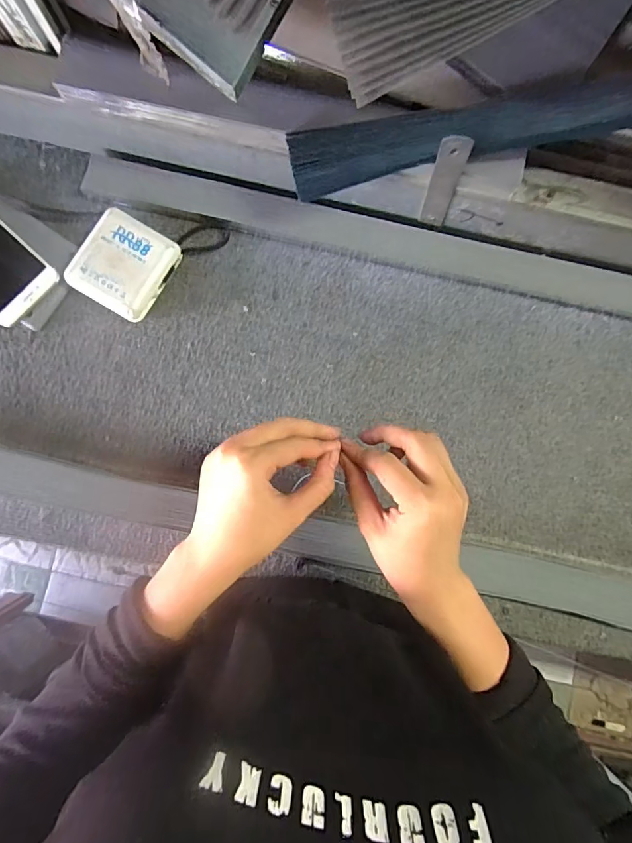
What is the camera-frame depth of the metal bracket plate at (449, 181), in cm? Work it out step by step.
Opposite edges: (460, 135), (429, 225)
True size parallel to the image plane ≈ 8.7 cm
Size in pixels = √((460 - 429)² + (225 - 135)²) = 95 px
Focal length ≈ 440 px
Depth = focal length × true size / size in pixels = 440 × 8.7 / 95 = 40.3 cm
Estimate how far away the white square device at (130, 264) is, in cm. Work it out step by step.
Opposite edges: (82, 243), (162, 291)
True size parallel to the image plane ≈ 9.7 cm
Size in pixels = √((162 - 82)² + (291 - 243)²) = 93 px
Depth = focal length × true size / size in pixels = 440 × 9.7 / 93 = 45.9 cm
